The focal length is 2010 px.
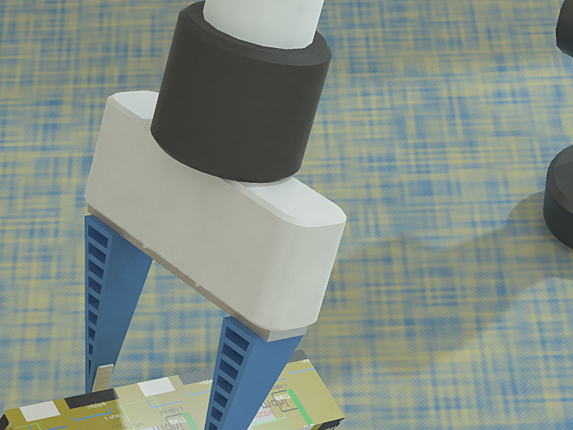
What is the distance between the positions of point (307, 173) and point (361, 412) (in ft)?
0.642

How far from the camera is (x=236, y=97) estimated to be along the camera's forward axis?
30.18 inches

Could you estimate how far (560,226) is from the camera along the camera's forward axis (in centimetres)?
117.9

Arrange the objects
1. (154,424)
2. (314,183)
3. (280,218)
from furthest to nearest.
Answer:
(314,183) > (154,424) > (280,218)

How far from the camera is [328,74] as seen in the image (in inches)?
51.43

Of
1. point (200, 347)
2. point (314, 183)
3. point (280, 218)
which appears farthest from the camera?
point (314, 183)

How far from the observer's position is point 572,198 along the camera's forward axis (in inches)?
45.94

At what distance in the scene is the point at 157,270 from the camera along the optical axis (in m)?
1.177

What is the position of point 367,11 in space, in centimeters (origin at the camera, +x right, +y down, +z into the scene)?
(5.5, -13.7, 135.4)

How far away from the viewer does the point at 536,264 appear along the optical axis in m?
1.177

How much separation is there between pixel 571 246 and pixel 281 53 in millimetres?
455

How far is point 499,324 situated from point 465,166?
0.441 feet

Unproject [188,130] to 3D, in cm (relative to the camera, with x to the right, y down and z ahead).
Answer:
(-3.8, -3.3, 77.7)

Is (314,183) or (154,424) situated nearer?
(154,424)

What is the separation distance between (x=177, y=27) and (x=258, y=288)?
4.18 inches

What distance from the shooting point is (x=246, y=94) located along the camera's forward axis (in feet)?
2.513

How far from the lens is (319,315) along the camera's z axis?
3.769 ft

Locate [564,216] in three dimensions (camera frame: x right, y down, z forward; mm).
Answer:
(162, 1, 1171)

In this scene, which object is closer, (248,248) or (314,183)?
(248,248)

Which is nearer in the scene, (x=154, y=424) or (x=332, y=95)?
(x=154, y=424)

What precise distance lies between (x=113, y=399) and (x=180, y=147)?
0.375 feet

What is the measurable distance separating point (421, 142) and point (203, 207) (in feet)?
1.566

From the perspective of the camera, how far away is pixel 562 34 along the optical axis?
3.612 ft
